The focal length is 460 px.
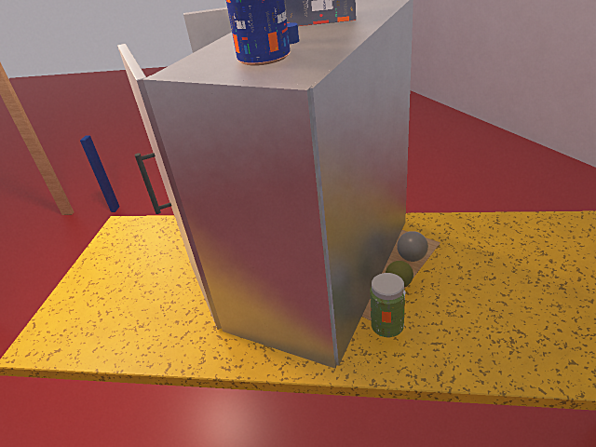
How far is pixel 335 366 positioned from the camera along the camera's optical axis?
0.817 m

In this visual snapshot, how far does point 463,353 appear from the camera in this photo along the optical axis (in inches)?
32.09

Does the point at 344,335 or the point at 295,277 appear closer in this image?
the point at 295,277

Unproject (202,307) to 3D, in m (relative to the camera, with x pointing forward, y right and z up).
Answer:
(0.977, -0.203, -0.179)

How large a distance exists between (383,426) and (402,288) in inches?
41.62

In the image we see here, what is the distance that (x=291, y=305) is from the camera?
76.5 cm

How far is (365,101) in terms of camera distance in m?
0.694

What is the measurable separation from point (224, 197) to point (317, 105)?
0.218 metres

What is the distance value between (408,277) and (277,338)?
0.291 meters

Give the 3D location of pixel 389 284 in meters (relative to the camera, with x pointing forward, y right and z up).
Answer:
(0.809, 0.162, -0.107)

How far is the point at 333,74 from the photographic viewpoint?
1.858 ft

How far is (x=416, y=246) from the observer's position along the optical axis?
3.198ft

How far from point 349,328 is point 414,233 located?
277mm

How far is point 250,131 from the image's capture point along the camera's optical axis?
586 mm

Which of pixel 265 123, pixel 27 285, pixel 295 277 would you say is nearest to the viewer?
pixel 265 123

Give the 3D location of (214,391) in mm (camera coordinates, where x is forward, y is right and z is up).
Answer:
(1843, -335, -675)

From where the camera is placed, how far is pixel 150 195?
0.913 metres

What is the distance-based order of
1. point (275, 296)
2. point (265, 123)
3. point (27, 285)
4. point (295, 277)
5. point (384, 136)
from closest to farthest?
point (265, 123) → point (295, 277) → point (275, 296) → point (384, 136) → point (27, 285)

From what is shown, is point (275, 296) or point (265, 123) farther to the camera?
point (275, 296)

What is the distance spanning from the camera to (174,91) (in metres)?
0.602

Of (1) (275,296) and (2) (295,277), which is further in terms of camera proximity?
(1) (275,296)

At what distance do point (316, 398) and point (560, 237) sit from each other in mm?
1108

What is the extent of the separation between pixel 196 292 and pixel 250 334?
0.660 ft
